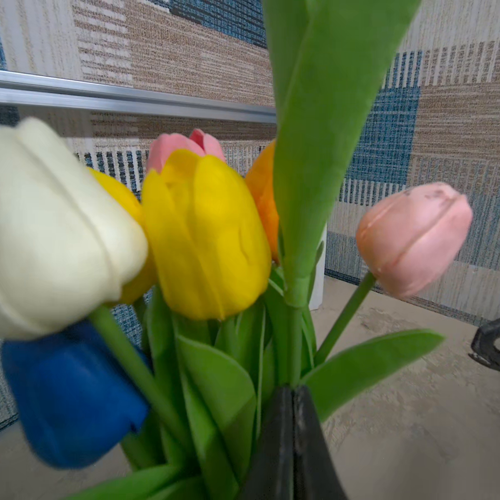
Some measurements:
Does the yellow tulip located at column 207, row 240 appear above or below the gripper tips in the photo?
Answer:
above
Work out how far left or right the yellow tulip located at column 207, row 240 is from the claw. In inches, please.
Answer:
left: 0.8
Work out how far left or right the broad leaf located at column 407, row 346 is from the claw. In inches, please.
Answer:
right: 1.6
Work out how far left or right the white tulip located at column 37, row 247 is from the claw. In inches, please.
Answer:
left: 1.8
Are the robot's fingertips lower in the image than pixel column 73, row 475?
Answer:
no
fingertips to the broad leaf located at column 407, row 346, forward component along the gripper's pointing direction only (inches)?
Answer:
0.3
